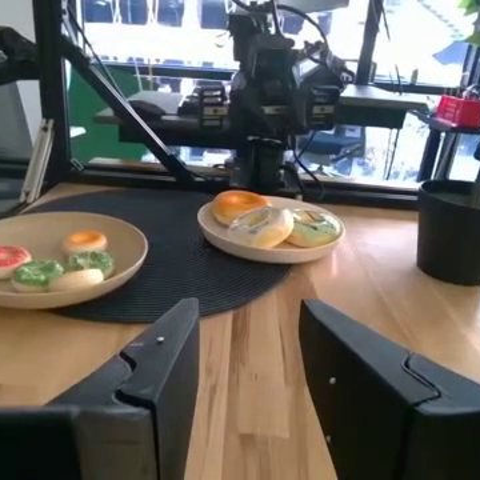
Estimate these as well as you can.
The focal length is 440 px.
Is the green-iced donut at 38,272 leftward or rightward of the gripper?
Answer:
Left
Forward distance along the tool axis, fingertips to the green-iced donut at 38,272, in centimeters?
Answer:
27.5 centimeters
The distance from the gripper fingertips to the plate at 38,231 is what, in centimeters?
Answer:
44.9 centimeters
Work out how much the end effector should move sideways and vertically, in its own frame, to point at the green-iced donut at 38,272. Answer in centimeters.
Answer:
Left 17.7 centimeters, down 11.4 centimeters
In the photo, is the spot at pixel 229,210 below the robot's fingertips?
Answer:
No
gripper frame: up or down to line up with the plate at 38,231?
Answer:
Down
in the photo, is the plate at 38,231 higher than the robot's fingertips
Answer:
Yes
